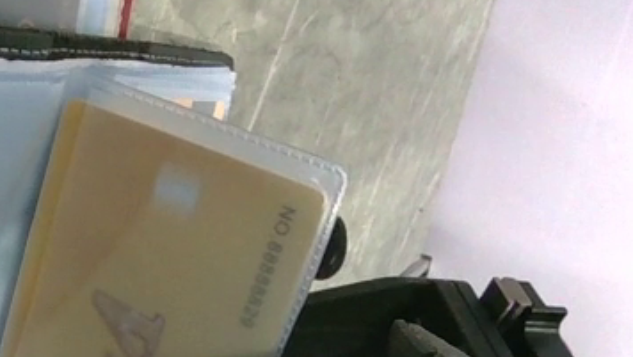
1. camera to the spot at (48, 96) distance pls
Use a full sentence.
The distance from the camera to the spot at (48, 96) is 0.138m.
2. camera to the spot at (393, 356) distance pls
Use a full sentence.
The distance from the camera to the spot at (393, 356) is 0.145m.
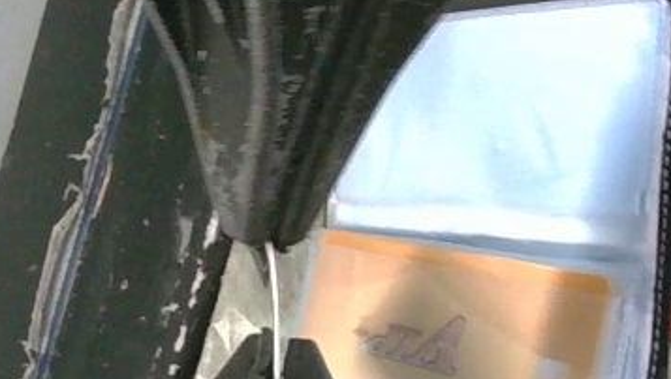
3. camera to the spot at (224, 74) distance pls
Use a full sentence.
The distance from the camera to the spot at (224, 74) is 0.121m.
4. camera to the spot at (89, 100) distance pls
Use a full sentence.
The distance from the camera to the spot at (89, 100) is 0.316m.
